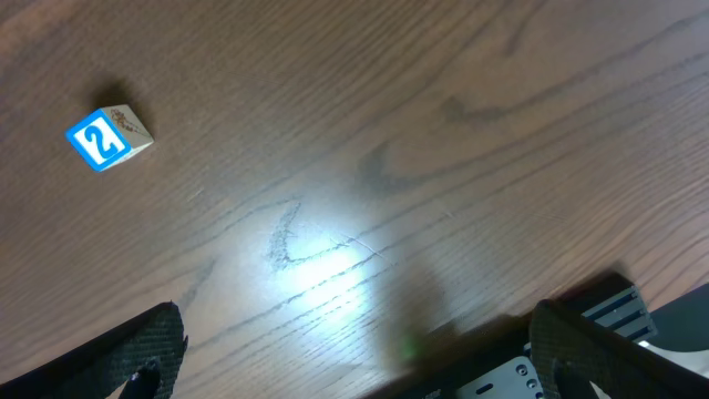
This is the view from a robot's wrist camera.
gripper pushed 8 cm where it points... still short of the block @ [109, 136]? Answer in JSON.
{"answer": true}
